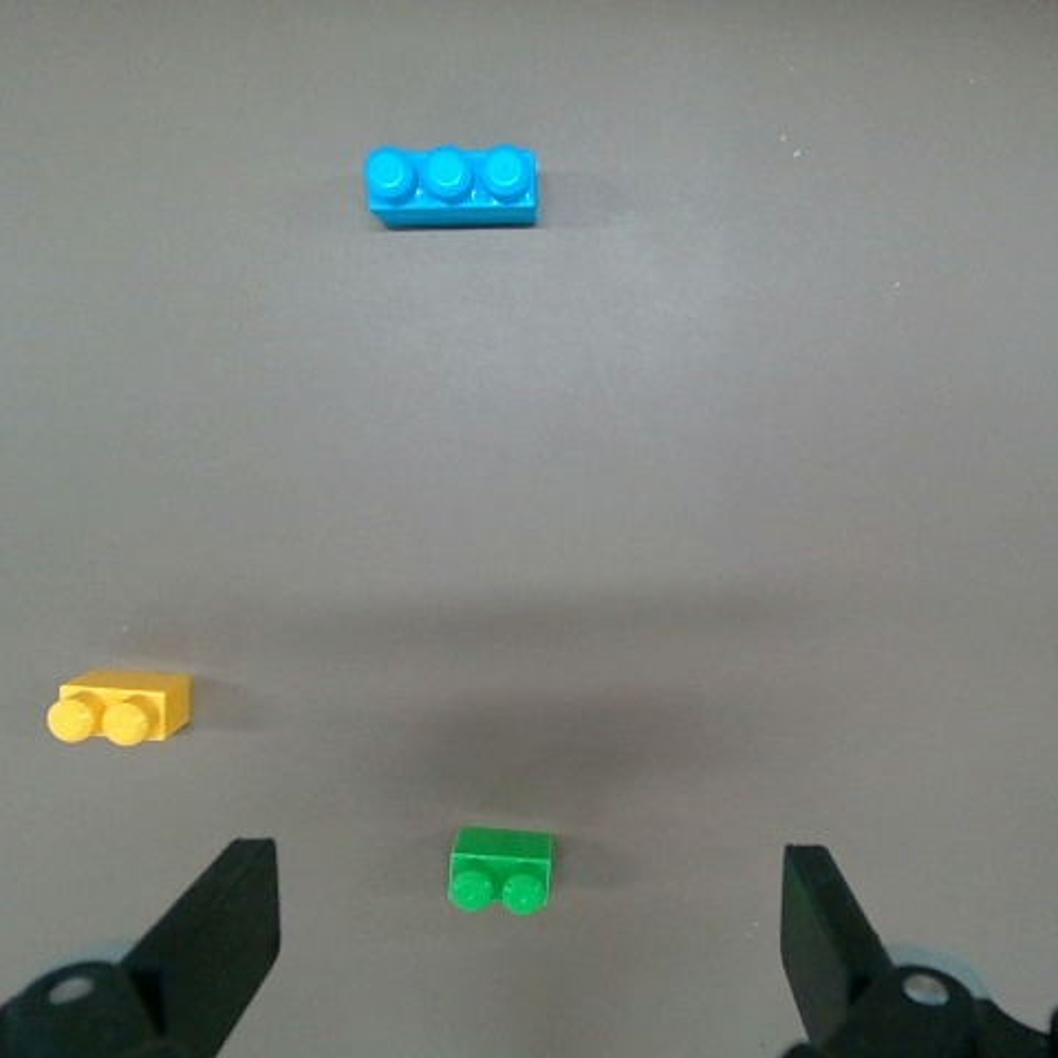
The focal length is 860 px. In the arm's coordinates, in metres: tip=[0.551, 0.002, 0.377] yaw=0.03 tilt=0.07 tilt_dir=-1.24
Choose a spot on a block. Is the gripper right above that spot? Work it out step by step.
Block: at (446, 186)
Spot straight below the gripper: (560, 543)
Error right in the picture ≈ -0.057 m
Error up in the picture ≈ 0.206 m
Picture right, in the arm's axes = (cos(yaw), sin(yaw)) = (cos(0.03), sin(0.03)) = (1.000, 0.030)
Picture up, in the arm's axes = (-sin(yaw), cos(yaw)) = (-0.030, 1.000)
Move = error right × picture right + error up × picture up = -0.057 × (1.000, 0.030) + 0.206 × (-0.030, 1.000) = (-0.063, 0.204) m
Goal = tip + move = (0.551, 0.002) + (-0.063, 0.204) = (0.488, 0.206) m
Length of the move = √((-0.063)² + 0.204²) = 0.214 m
Lined up (within 0.02 m)? 0.214 ≥ 0.02, so no
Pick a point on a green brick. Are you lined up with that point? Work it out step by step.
Green brick: at (497, 865)
Spot straight below the gripper: (560, 543)
Error right in the picture ≈ -0.043 m
Error up in the picture ≈ -0.196 m
Picture right, in the arm's axes = (cos(yaw), sin(yaw)) = (cos(0.03), sin(0.03)) = (1.000, 0.030)
Picture up, in the arm's axes = (-sin(yaw), cos(yaw)) = (-0.030, 1.000)
Move = error right × picture right + error up × picture up = -0.043 × (1.000, 0.030) + (-0.196) × (-0.030, 1.000) = (-0.037, -0.197) m
Goal = tip + move = (0.551, 0.002) + (-0.037, -0.197) = (0.514, -0.195) m
Length of the move = √((-0.037)² + (-0.197)²) = 0.200 m
Lined up (within 0.02 m)? 0.200 ≥ 0.02, so no
